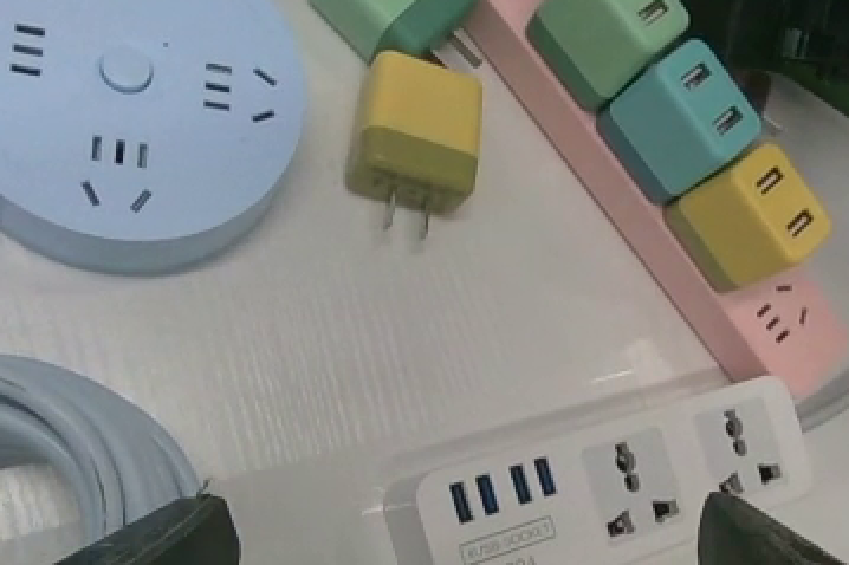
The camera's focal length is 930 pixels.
**Hit the plug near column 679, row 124 sideways toward the farthest side edge of the frame. Which way is that, right or left?**
left

**If the plug and the white power strip exchange spots in this image, where does the plug sit relative to the white power strip, right or left?**
left

**If you read the image row by row starting at the top edge, which of the plug or the white power strip comes up first?**
the plug

